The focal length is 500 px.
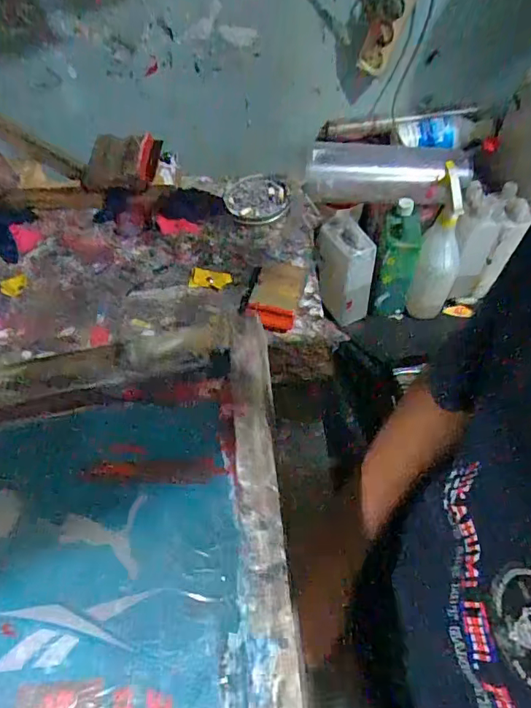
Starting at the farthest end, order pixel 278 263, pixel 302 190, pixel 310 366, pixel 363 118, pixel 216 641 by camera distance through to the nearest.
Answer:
pixel 363 118
pixel 302 190
pixel 278 263
pixel 310 366
pixel 216 641

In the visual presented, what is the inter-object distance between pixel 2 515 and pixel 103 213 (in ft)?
1.430

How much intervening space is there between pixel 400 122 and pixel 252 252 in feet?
1.868

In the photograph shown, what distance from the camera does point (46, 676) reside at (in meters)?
0.359

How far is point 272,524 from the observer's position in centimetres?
34.8

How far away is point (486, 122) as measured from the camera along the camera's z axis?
991 millimetres

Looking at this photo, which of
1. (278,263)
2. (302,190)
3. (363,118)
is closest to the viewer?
(278,263)

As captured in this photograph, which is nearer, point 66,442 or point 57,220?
point 66,442

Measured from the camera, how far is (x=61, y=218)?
2.358 ft

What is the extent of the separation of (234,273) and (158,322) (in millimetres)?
125

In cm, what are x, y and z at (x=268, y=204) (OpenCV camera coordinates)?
(0.5, -22.0, 73.4)

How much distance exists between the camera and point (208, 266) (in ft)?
2.224

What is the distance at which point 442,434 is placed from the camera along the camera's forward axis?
433mm

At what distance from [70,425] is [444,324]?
74.7cm

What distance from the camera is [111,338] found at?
0.619m

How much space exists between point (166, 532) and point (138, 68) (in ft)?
2.848

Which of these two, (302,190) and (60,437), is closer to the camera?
(60,437)

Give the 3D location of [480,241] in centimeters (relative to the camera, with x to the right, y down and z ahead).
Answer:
(37.8, -19.7, 87.5)

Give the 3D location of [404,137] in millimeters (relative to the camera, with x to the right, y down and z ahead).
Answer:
(280, -437, 1003)

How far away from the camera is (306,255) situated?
27.66 inches

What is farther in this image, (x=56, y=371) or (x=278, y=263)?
(x=278, y=263)

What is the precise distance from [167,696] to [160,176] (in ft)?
2.051

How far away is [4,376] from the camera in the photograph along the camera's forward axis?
46.9 cm
